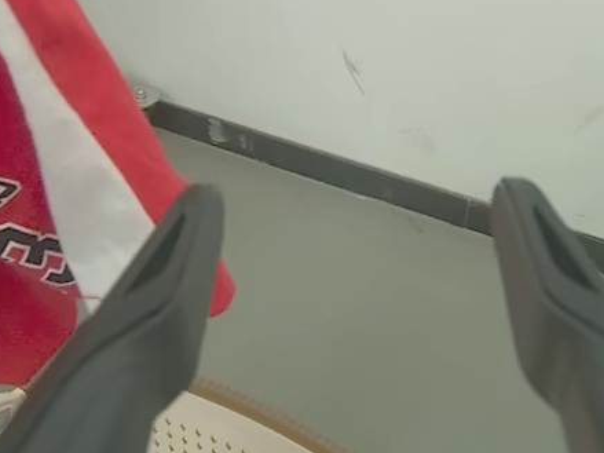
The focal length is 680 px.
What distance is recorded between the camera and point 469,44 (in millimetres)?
730

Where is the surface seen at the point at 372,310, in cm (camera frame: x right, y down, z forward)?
(8.4, 9.7, 79.3)

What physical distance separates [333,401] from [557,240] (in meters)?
0.633

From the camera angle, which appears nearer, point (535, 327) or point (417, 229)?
point (535, 327)

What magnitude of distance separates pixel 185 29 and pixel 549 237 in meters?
0.878

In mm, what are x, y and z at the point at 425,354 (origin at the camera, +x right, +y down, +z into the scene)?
(138, 140, 743)

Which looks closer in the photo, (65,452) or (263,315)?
(65,452)

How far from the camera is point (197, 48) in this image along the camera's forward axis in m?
0.919

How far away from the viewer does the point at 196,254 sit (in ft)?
0.320

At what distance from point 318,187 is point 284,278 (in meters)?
0.182

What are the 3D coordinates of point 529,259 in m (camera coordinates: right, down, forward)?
(0.031, 0.004, 0.092)

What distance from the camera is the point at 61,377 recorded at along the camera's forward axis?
79 mm

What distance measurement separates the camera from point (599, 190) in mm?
756

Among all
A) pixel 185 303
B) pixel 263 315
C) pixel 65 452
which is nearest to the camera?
pixel 65 452

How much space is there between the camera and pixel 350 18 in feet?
2.568

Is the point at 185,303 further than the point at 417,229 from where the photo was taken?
No

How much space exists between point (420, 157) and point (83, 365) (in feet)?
2.608

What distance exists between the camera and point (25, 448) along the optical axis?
7.1cm

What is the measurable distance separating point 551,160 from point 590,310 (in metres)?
0.731

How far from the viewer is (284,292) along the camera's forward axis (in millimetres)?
815

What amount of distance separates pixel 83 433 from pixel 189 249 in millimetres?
31

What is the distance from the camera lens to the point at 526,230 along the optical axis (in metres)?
0.095

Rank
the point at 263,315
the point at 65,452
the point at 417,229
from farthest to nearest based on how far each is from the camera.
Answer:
1. the point at 417,229
2. the point at 263,315
3. the point at 65,452
